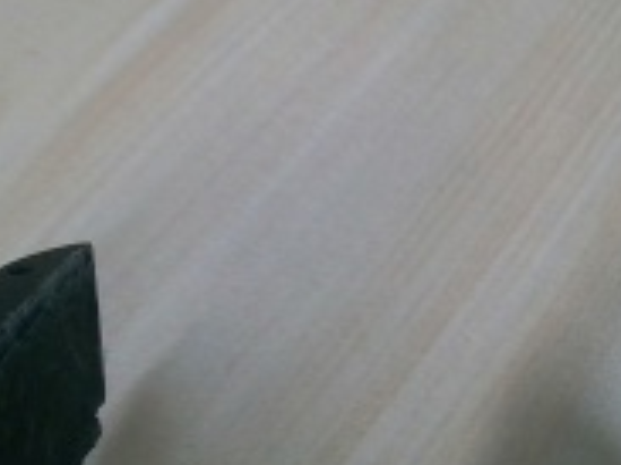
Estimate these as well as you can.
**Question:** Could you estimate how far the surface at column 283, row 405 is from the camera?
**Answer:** The camera is 11.2 cm from the surface at column 283, row 405.

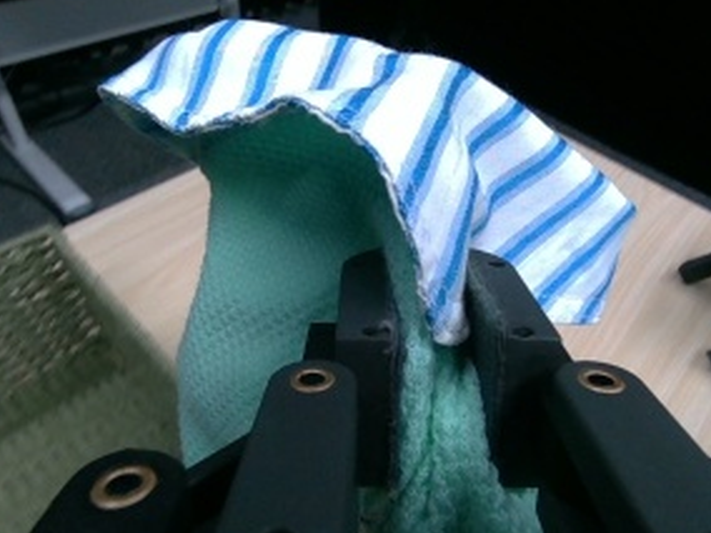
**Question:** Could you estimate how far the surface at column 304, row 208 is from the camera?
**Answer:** The camera is 11.7 cm from the surface at column 304, row 208.

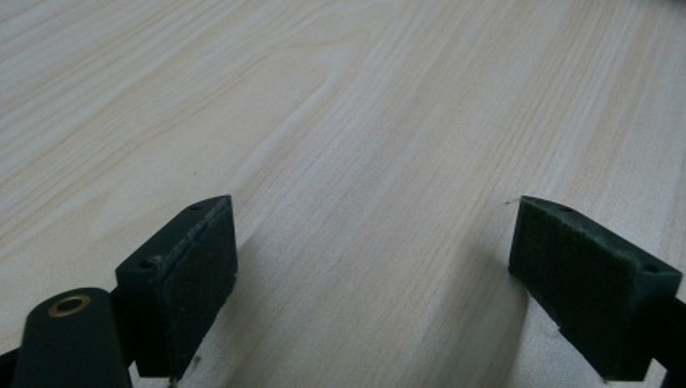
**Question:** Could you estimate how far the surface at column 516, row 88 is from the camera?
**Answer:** The camera is 13.7 cm from the surface at column 516, row 88.

